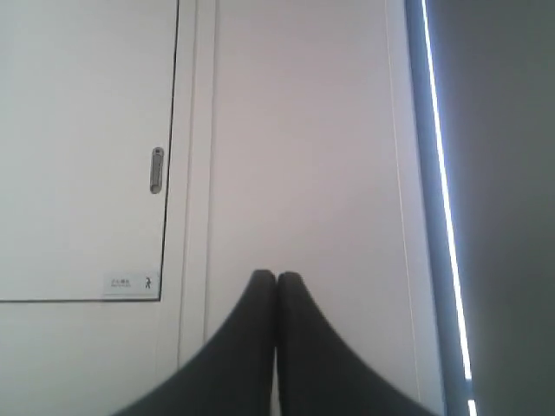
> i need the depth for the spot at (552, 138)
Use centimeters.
19.9 centimeters
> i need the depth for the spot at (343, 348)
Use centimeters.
7.9 centimeters
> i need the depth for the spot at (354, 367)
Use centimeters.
7.2 centimeters
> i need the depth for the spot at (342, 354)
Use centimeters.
7.6 centimeters
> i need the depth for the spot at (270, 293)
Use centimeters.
10.0 centimeters
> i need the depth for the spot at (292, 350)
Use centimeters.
7.9 centimeters
